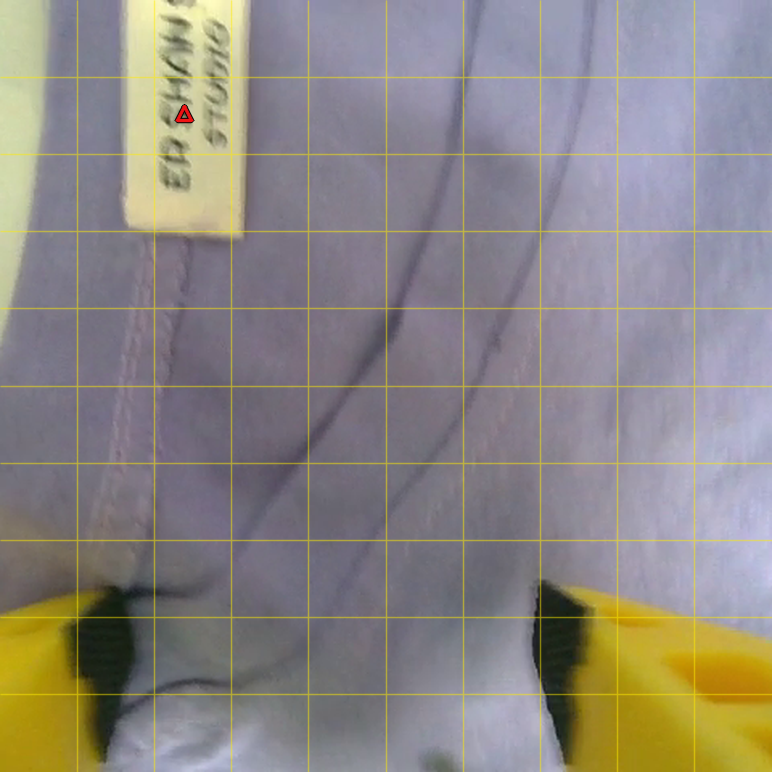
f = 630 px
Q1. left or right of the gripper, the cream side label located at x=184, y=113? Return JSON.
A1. {"result": "left"}

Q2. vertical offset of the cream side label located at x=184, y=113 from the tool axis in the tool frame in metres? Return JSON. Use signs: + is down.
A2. {"down_m": -0.068}

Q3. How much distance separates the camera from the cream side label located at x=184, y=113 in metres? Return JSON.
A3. {"result_m": 0.088}

